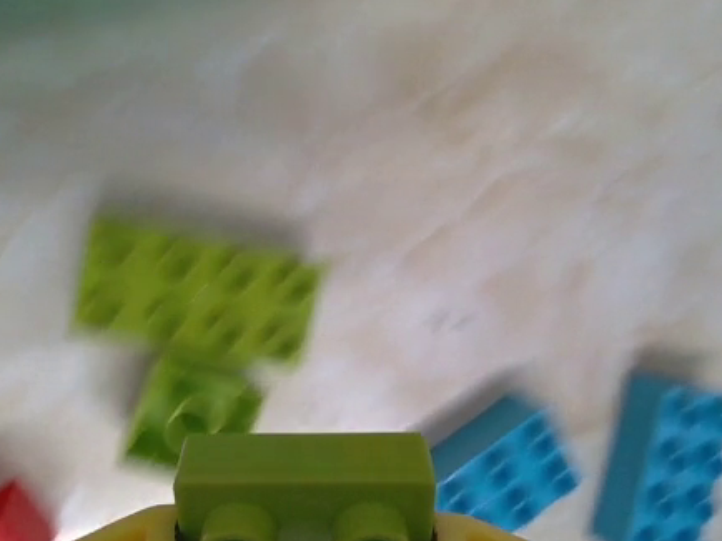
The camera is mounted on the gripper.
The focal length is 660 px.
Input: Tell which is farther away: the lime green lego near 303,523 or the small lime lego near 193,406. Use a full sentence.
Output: Checking the lime green lego near 303,523 against the small lime lego near 193,406, the farther from the camera turns out to be the small lime lego.
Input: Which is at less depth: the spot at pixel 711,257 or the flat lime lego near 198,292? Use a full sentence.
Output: Checking the spot at pixel 711,257 against the flat lime lego near 198,292, the one with less depth is the flat lime lego near 198,292.
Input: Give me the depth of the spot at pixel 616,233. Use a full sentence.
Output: By my estimate, the spot at pixel 616,233 is 233 mm from the camera.
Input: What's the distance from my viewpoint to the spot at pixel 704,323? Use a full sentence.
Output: Relative to the camera, the spot at pixel 704,323 sits at a depth of 249 mm.
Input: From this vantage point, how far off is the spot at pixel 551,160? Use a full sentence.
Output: The distance from the camera to the spot at pixel 551,160 comes out to 221 mm.
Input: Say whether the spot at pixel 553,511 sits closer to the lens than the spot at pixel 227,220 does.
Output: No
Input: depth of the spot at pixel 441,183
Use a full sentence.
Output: The spot at pixel 441,183 is at a depth of 210 mm.
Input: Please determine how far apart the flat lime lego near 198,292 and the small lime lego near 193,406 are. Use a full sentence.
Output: A straight line from the flat lime lego near 198,292 to the small lime lego near 193,406 would be 32 mm long.
